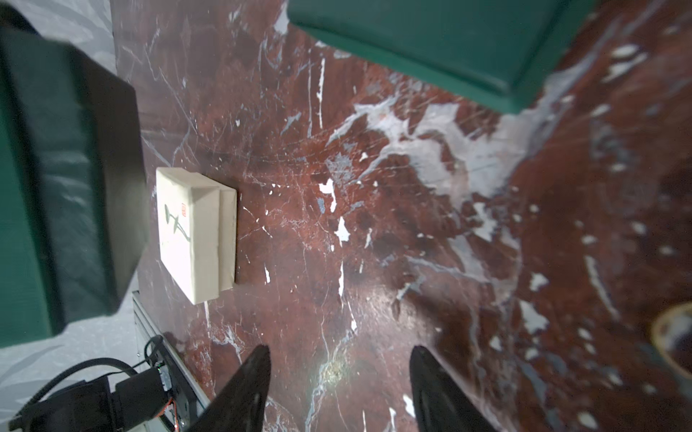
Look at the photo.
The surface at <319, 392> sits 0.156 m from the camera.
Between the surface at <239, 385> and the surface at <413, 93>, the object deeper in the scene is the surface at <413, 93>.
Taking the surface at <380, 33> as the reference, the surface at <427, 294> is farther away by 0.036 m.
